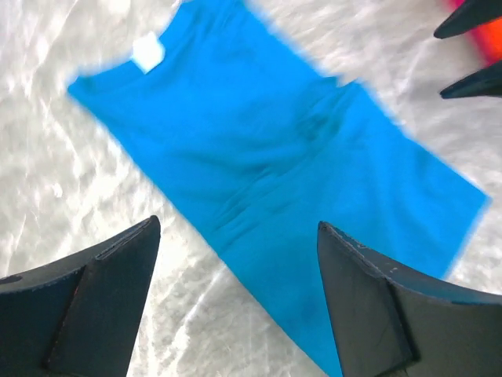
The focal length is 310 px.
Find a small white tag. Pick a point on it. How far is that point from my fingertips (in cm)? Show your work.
Where the fingertips would meet: pixel (237, 227), depth ≈ 14.9 cm
Small white tag: pixel (149, 51), depth ≈ 34.5 cm
Ahead = object depth - fingertip depth = 34.5 - 14.9 = 19.6 cm
Right of the fingertips ≈ -10.8 cm
Down from the fingertips ≈ -17.5 cm
Total distance = √(ahead² + right² + down²) = √(19.6² + (-10.8)² + (-17.5)²) = 28.4 cm
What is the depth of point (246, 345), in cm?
28.4
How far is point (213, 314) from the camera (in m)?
0.286
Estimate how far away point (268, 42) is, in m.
0.367
